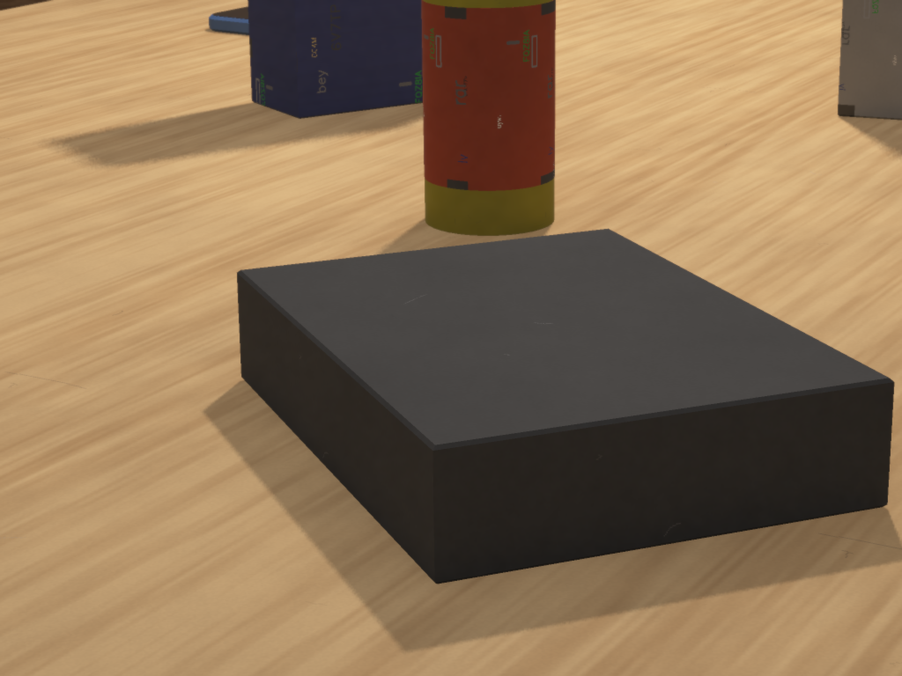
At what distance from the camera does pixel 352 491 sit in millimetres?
456

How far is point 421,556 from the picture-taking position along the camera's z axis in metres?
0.417

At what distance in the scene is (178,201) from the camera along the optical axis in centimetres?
72.2

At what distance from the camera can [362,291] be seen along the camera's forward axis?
506mm

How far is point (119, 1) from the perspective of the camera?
1180 mm

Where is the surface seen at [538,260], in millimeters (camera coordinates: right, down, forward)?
(23, -20, 532)

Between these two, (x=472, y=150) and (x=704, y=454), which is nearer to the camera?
(x=704, y=454)

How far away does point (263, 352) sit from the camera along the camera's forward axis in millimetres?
512

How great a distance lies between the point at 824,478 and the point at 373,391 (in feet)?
0.320

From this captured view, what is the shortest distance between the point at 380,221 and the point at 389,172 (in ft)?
0.235

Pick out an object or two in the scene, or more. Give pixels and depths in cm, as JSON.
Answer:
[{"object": "box", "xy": [558, 400], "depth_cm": 42.8}]

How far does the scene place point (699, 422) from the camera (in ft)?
1.392

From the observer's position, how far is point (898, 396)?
1.699 ft

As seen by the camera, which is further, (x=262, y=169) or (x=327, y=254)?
(x=262, y=169)

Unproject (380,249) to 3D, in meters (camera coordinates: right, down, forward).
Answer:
(-0.022, -0.028, 0.657)

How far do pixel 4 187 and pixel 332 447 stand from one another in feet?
1.047

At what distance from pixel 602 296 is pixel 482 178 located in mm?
173
